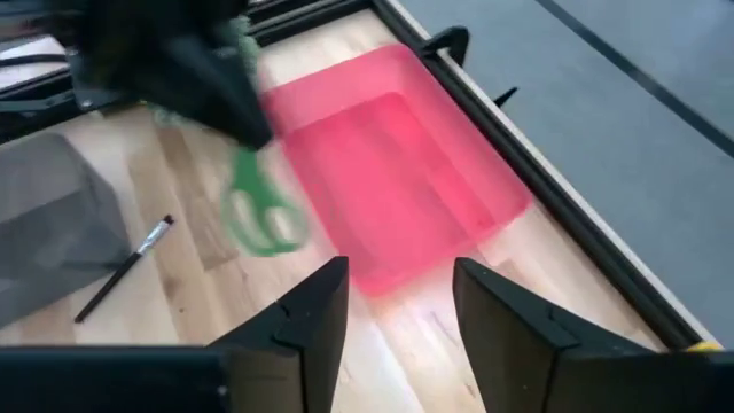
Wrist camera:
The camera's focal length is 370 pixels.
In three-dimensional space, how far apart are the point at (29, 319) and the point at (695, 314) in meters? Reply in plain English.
About 1.626 metres, straight-line.
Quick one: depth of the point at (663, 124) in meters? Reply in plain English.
That's 1.555 metres.
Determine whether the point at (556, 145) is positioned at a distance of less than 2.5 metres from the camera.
Yep.
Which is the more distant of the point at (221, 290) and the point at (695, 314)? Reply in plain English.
Looks like the point at (695, 314).
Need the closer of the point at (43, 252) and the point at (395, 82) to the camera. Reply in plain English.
The point at (43, 252) is closest.
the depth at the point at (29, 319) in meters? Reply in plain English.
It's about 0.368 metres away.
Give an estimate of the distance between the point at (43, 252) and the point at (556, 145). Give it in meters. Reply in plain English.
Looks like 1.608 metres.
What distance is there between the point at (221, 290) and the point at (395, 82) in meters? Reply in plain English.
They're about 0.328 metres apart.
